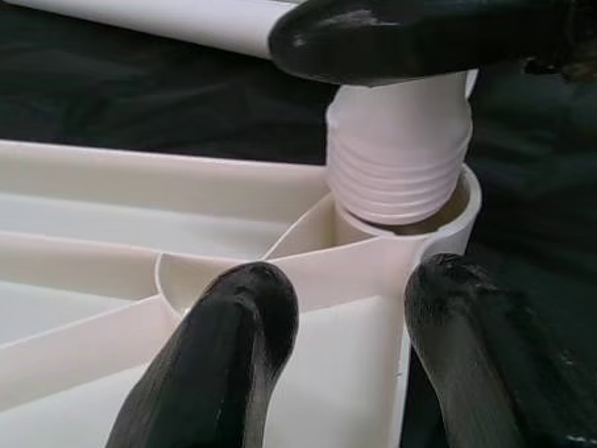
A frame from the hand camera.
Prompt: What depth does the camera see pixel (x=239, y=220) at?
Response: Roughly 0.220 metres.

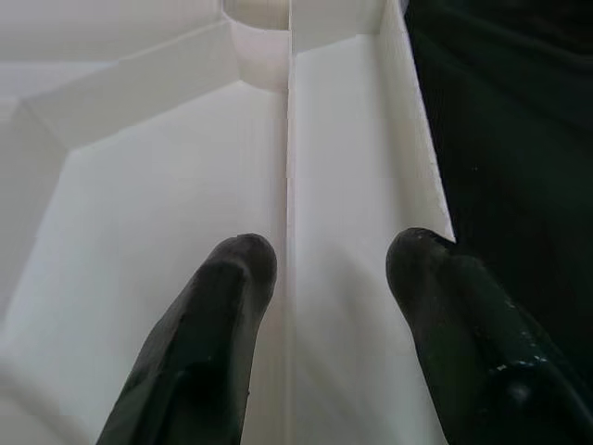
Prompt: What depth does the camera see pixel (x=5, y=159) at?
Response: Roughly 0.175 metres.

